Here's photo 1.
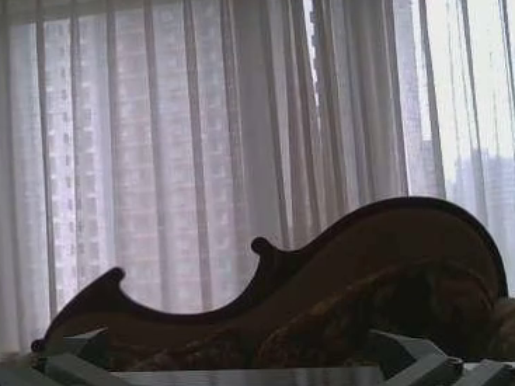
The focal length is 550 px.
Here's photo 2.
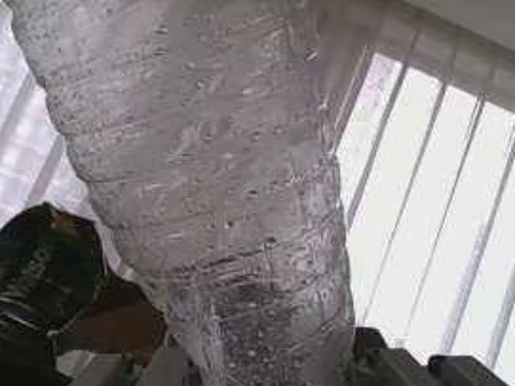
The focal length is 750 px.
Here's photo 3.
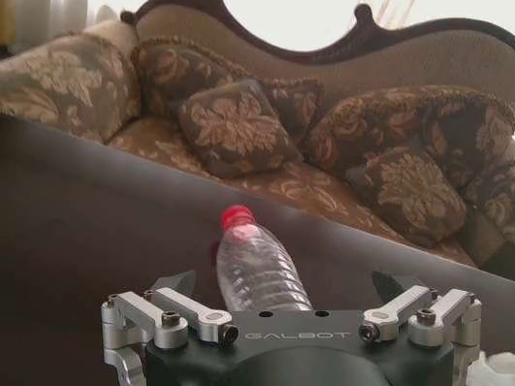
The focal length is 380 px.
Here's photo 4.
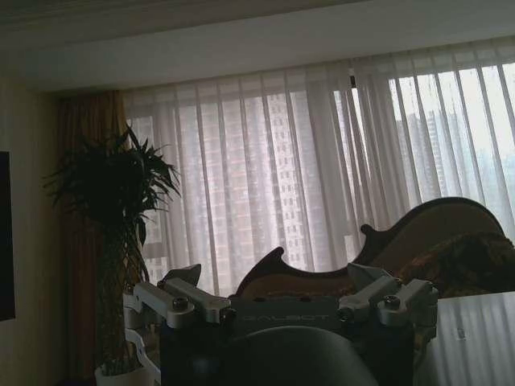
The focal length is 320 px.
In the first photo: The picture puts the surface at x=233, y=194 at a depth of 8.5 feet.
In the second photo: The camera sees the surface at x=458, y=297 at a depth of 9.3 feet.
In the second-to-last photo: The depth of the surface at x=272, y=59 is 5.0 feet.
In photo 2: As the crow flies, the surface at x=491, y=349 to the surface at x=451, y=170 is 2.3 feet.
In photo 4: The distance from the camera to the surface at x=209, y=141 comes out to 8.7 feet.
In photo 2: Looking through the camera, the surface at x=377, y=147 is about 9.5 feet away.
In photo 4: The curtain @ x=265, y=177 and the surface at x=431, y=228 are 4.2 feet apart.
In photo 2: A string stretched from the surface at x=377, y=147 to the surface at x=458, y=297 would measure 2.1 feet.
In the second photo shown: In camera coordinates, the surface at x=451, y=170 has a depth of 9.6 feet.
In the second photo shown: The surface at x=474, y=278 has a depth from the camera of 9.4 feet.
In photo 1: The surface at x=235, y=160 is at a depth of 8.6 feet.
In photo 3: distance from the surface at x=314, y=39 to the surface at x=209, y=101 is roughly 3.4 feet
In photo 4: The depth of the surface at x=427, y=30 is 7.3 feet.
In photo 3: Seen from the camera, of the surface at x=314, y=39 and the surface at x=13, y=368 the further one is the surface at x=314, y=39.
